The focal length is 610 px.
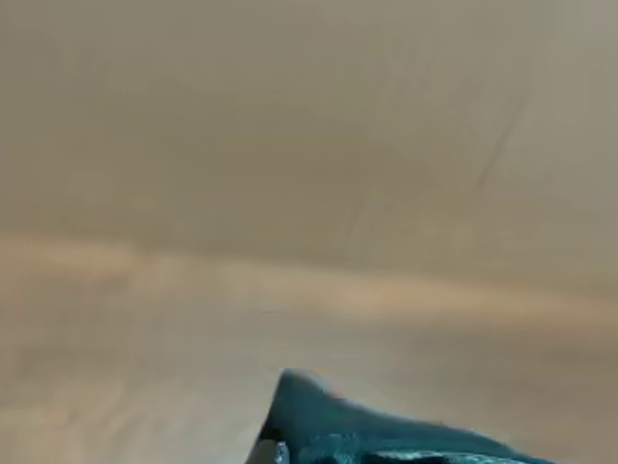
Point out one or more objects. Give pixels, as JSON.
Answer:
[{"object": "black cloth", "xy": [339, 429]}]

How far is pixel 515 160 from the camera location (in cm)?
76.6

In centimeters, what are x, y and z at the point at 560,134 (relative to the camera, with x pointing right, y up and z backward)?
(30.2, 11.7, -74.3)

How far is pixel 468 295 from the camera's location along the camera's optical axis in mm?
889

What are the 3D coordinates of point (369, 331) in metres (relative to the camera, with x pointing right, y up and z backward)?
(0.079, -0.132, -0.804)

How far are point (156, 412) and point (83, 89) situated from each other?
36.0 centimetres

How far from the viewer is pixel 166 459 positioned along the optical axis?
625mm

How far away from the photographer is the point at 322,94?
0.684m

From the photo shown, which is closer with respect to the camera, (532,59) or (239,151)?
(532,59)

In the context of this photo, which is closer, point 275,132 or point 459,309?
point 275,132

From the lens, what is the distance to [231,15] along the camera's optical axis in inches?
24.16

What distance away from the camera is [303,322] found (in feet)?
2.595

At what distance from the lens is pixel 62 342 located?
0.694 metres

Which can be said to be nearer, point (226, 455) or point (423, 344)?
point (226, 455)

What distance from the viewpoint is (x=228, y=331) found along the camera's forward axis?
756 millimetres

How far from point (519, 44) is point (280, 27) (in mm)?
253

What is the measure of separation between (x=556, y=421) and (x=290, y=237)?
416mm

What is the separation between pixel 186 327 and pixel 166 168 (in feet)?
0.645
